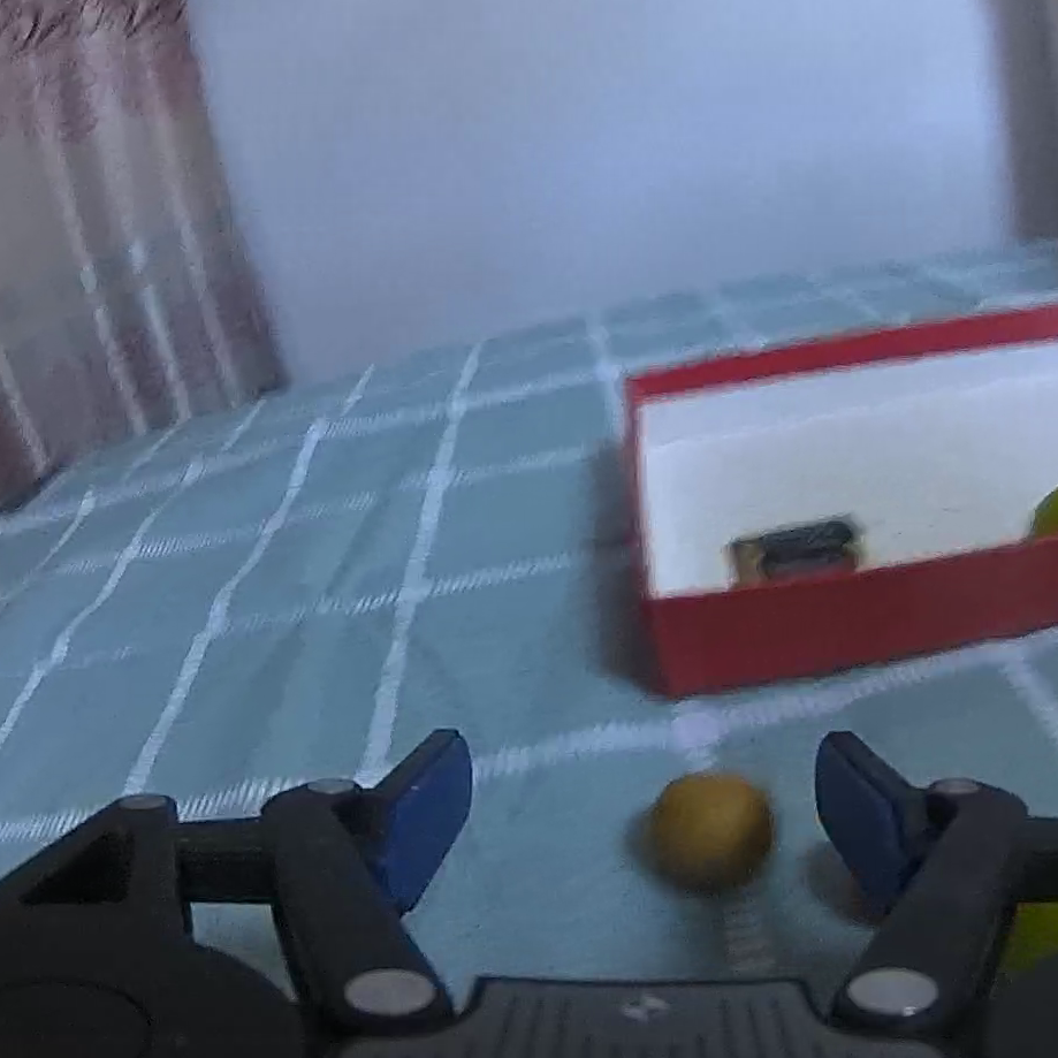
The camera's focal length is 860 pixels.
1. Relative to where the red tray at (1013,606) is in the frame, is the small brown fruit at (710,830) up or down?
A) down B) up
A)
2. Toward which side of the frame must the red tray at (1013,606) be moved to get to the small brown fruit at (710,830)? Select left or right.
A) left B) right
A)
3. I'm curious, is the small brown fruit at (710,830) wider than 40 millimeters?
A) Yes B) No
B)
